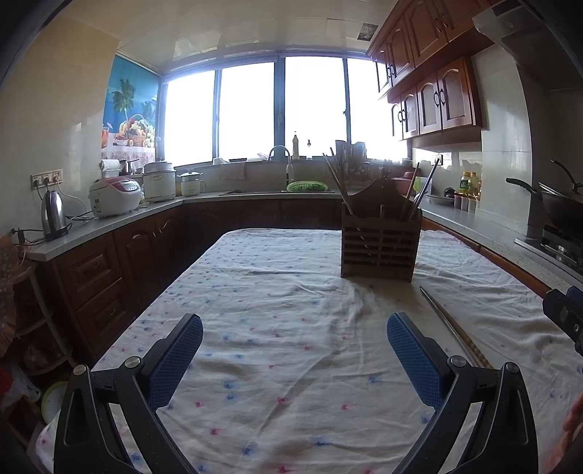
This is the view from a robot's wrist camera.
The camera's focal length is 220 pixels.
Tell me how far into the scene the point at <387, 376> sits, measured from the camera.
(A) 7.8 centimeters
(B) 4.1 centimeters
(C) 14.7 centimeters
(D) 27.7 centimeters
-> (C) 14.7 centimeters
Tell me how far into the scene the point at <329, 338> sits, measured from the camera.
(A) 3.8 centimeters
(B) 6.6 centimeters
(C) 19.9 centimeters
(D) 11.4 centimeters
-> (C) 19.9 centimeters
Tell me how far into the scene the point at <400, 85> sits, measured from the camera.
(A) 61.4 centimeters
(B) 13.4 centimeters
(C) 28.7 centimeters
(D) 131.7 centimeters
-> (D) 131.7 centimeters
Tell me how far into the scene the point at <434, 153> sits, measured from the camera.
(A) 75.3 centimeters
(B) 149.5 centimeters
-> (B) 149.5 centimeters
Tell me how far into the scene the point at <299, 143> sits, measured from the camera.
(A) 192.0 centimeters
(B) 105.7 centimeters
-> (A) 192.0 centimeters
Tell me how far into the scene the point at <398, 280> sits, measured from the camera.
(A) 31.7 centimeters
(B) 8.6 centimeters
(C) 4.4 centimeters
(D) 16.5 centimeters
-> (A) 31.7 centimeters
